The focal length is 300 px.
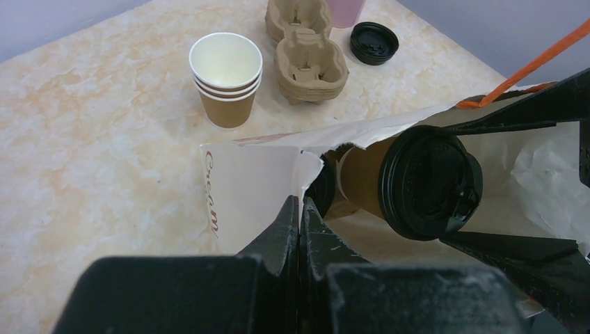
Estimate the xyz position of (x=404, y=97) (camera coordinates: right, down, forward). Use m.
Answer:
(0.194, -0.130, 0.555)

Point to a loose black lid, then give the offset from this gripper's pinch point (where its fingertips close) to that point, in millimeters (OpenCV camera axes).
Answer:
(374, 43), offset (146, -260, 434)

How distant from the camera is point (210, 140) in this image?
0.444m

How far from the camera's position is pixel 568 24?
57.1 centimetres

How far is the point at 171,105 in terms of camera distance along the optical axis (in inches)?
18.04

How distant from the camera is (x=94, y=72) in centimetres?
45.9

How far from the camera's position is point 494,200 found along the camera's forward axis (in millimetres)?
233

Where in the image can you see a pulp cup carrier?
(307, 58)

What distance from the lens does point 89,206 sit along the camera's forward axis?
1.220 feet

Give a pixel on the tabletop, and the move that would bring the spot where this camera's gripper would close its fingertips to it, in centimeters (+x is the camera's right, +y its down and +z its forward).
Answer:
(105,139), offset (-27.0, -5.8, 26.5)

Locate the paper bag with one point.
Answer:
[249, 182]

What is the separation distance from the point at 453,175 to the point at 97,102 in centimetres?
47.6

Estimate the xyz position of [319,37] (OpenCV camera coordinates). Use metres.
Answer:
(0.031, -0.211, 0.491)

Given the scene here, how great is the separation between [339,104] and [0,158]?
1.577 feet

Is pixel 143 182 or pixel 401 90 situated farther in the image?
pixel 401 90

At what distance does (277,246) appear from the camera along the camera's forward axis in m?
0.086

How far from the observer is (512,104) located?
0.164 meters

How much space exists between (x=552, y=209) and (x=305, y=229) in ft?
0.632

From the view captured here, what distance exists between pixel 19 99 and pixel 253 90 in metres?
0.337

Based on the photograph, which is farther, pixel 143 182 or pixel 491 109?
pixel 143 182
